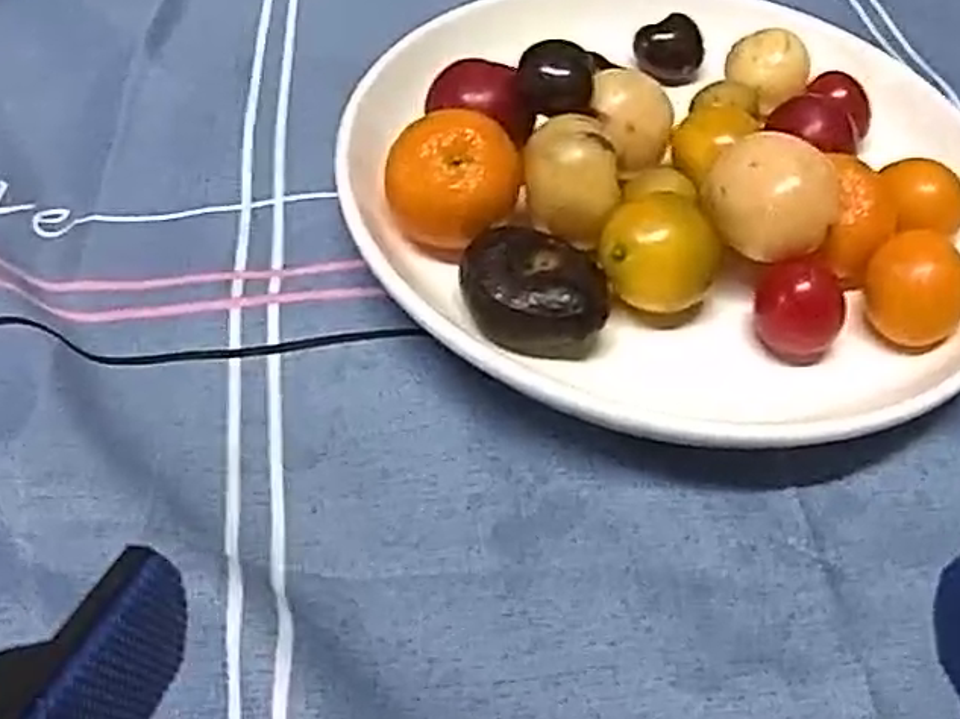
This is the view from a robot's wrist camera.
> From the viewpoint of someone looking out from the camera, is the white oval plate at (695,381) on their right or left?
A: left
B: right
B
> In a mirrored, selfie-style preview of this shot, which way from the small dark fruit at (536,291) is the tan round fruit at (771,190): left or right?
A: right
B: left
B
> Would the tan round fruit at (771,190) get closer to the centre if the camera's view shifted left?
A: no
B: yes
A
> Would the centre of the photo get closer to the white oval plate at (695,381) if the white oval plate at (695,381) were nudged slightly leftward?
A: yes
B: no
A
